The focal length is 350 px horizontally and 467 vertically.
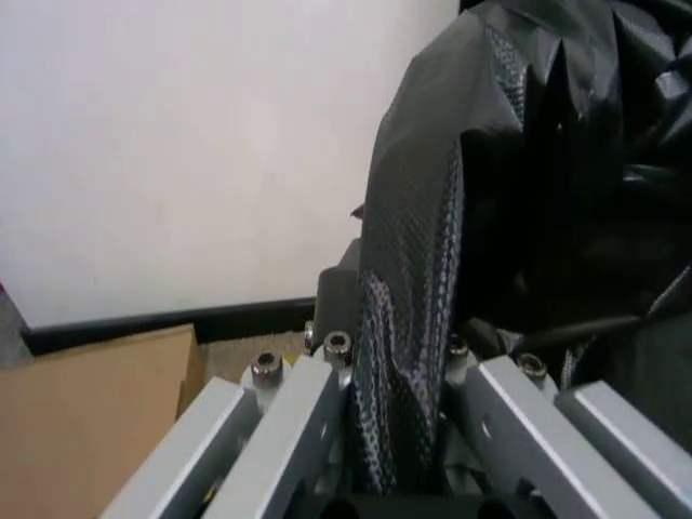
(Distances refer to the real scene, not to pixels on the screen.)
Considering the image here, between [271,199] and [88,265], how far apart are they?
0.264 meters

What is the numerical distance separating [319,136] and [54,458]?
1.321 ft

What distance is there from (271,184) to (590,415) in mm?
418

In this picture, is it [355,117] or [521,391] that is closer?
[521,391]

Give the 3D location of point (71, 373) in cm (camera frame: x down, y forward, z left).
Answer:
(10.9, 45.3, 35.6)

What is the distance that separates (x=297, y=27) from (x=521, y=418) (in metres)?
0.381

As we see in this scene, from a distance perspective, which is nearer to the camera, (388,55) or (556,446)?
(556,446)

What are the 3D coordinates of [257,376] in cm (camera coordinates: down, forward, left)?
(2.2, 9.0, 2.2)

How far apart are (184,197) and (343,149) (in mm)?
208

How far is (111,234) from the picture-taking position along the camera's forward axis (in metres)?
0.459

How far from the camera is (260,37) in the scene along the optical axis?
374 millimetres

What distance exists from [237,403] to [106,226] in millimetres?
474

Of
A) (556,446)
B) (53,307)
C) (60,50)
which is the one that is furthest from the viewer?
(53,307)

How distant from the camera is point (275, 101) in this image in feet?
1.336

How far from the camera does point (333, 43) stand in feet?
1.263

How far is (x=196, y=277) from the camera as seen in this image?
50.4 centimetres

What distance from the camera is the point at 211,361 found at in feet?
1.791

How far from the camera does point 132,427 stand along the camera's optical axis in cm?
40.3

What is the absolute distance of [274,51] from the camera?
0.383 m

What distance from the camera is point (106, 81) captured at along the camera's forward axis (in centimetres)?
37.7

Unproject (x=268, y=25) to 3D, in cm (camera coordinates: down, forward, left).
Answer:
(-18.8, 37.0, 8.0)

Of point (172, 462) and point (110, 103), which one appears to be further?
point (110, 103)

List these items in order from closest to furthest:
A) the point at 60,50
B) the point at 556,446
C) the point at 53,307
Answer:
1. the point at 556,446
2. the point at 60,50
3. the point at 53,307
